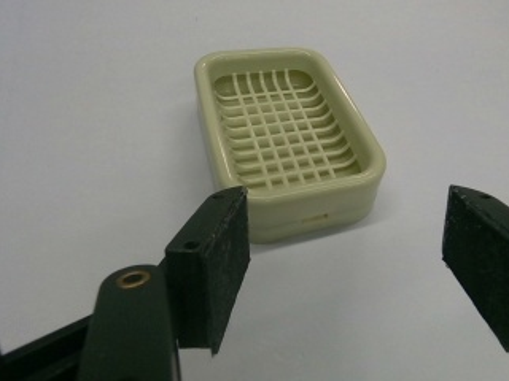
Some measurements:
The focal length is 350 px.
<question>What's the depth of the soap dish near (290, 148) in this frame? Tell me briefly.</question>
<answer>193 mm or so.</answer>
<question>the soap dish near (290, 148) how wide
Tell me briefly.</question>
<answer>roughly 85 mm</answer>
